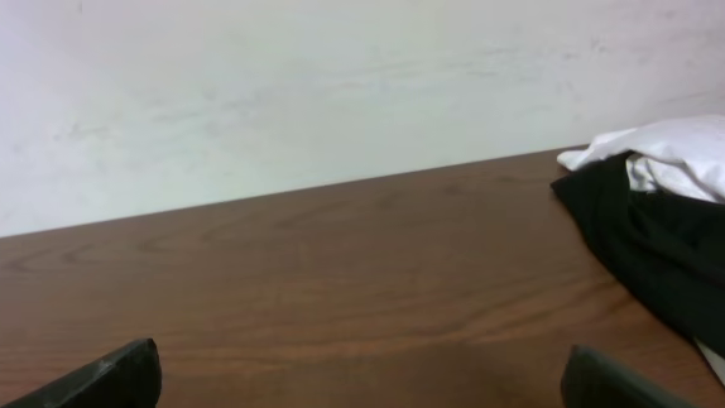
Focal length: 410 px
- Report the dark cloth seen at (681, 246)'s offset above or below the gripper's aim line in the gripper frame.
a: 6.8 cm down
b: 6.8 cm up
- a
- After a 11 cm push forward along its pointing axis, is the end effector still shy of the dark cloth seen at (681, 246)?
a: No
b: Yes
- b
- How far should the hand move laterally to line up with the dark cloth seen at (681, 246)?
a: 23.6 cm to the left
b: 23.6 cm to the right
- b
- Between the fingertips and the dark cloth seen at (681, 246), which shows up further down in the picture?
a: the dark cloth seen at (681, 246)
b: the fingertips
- b
